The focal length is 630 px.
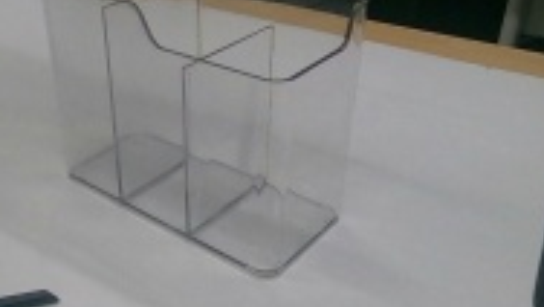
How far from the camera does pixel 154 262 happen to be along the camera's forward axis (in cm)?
25.9

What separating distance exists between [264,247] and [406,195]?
3.64 inches

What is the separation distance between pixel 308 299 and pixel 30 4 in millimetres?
432

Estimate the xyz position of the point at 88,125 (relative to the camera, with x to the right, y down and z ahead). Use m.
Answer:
(-0.085, -0.013, 0.281)

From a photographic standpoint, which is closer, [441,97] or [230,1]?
[230,1]

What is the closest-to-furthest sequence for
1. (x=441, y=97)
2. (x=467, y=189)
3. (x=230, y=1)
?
(x=230, y=1)
(x=467, y=189)
(x=441, y=97)

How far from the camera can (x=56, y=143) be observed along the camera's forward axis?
33.9cm

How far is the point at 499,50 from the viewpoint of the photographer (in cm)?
53.2

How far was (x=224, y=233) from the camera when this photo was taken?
0.256 metres

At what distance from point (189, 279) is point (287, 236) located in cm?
4.3

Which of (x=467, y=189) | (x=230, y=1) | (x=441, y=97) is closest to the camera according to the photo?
(x=230, y=1)

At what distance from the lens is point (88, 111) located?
0.276m

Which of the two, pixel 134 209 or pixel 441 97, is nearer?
pixel 134 209

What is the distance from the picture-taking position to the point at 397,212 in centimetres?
29.9

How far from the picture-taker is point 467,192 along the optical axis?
1.038 feet

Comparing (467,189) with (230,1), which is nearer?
(230,1)

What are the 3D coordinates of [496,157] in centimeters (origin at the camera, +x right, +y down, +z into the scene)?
(11.3, 0.2, 34.6)

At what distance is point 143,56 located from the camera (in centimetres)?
23.8

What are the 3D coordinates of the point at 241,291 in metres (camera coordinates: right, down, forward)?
(-0.013, 0.054, 0.248)

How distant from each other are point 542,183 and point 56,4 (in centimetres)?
24.3

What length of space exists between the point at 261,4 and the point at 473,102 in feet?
0.599

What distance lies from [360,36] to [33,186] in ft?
0.567

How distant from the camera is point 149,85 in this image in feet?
0.799
